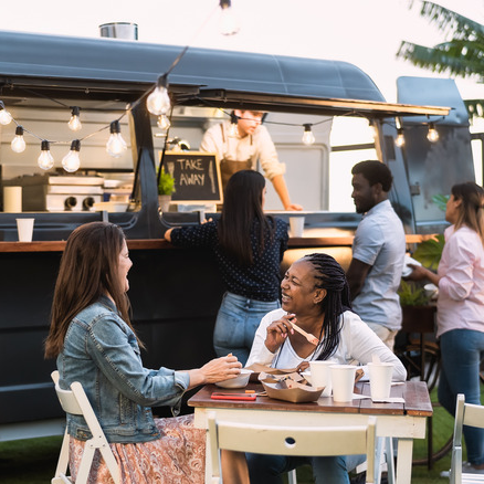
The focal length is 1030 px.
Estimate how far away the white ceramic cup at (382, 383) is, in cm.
372.5
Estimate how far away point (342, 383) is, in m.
3.691
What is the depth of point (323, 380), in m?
3.826
